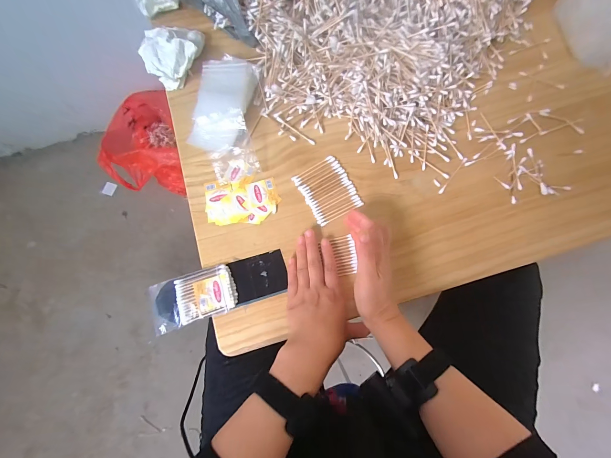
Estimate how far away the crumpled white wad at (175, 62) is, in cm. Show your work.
Edge pixels: (138, 51), (202, 51)
Physical span ≈ 10.0 cm
Apparent span = 202 - 138 = 64 px
Focal length ≈ 280 px
Depth = focal length × physical span / apparent span = 280 × 10.0 / 64 = 43.8 cm
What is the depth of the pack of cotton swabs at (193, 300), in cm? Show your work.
Edge pixels: (152, 311), (234, 283)
Physical span ≈ 11.5 cm
Apparent span = √((234 - 152)² + (311 - 283)²) = 87 px
Depth = focal length × physical span / apparent span = 280 × 11.5 / 87 = 37.0 cm
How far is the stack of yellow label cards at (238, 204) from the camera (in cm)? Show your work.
Edge pixels: (205, 202), (280, 200)
Physical span ≈ 11.0 cm
Apparent span = √((280 - 205)² + (202 - 200)²) = 75 px
Depth = focal length × physical span / apparent span = 280 × 11.0 / 75 = 41.1 cm
